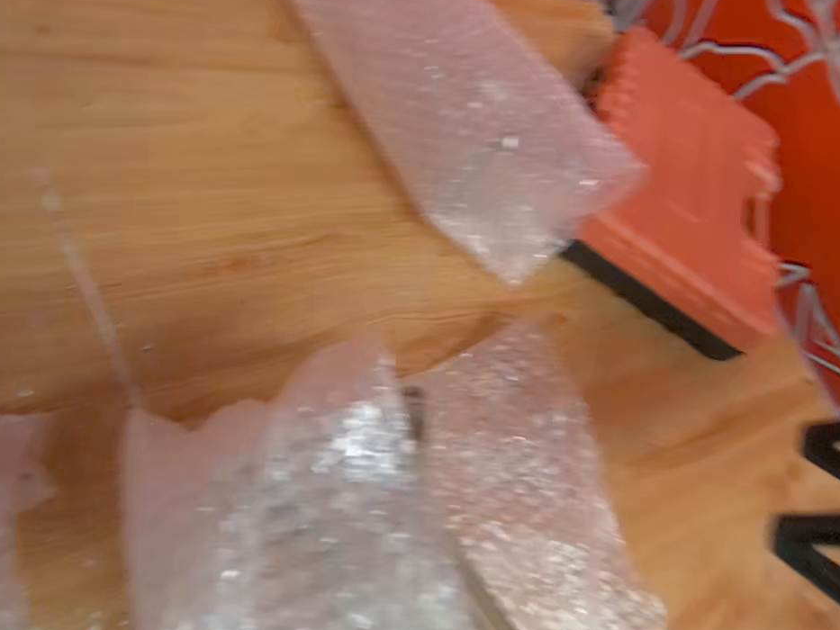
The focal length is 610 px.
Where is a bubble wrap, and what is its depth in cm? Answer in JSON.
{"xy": [501, 152], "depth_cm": 34.6}
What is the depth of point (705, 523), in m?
0.423
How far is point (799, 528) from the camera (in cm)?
21.6
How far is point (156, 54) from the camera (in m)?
0.382
